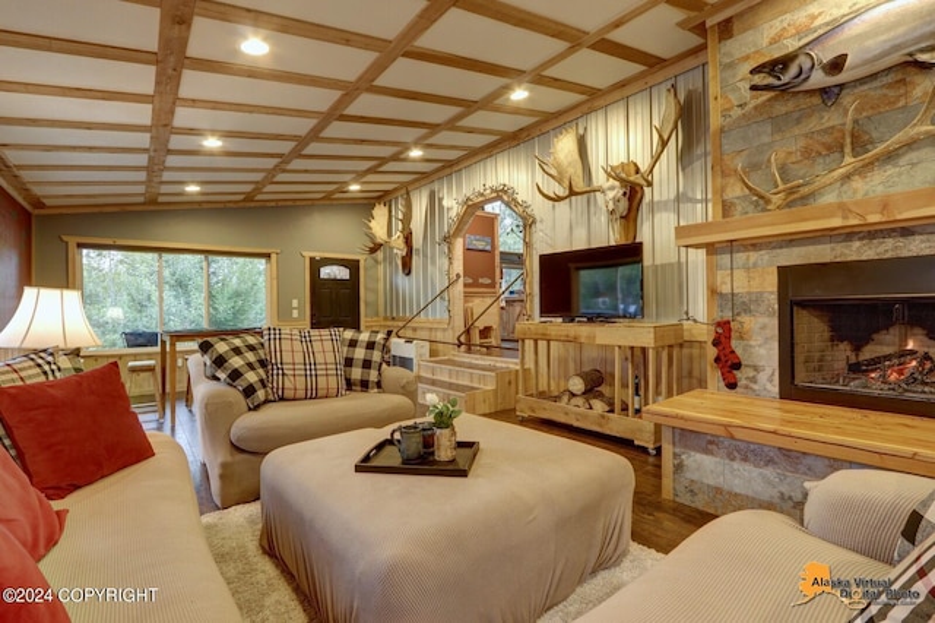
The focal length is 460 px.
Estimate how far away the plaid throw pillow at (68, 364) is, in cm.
216.2
